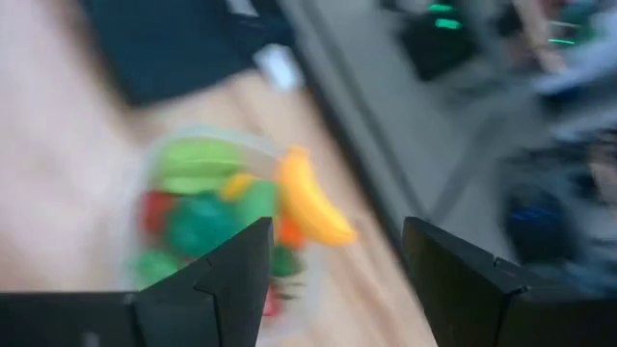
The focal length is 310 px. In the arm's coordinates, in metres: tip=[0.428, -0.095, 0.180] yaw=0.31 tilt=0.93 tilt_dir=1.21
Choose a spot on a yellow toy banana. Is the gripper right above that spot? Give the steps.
Yellow toy banana: pixel (320, 221)
Where the gripper would land: (195, 252)
Offset right in the image ≈ 0.092 m
Offset up in the image ≈ 0.028 m
Image right, in the arm's axes = (cos(yaw), sin(yaw)) = (cos(0.31), sin(0.31)) = (0.952, 0.305)
Image up, in the arm's axes = (-sin(yaw), cos(yaw)) = (-0.305, 0.952)
Move = offset right × image right + offset up × image up = 0.092 × (0.952, 0.305) + 0.028 × (-0.305, 0.952) = (0.079, 0.055) m
Goal = tip + move = (0.428, -0.095) + (0.079, 0.055) = (0.507, -0.040) m
Distance to move = √(0.079² + 0.055²) = 0.096 m
Lined up (within 0.02 m)? 0.096 ≥ 0.02, so no
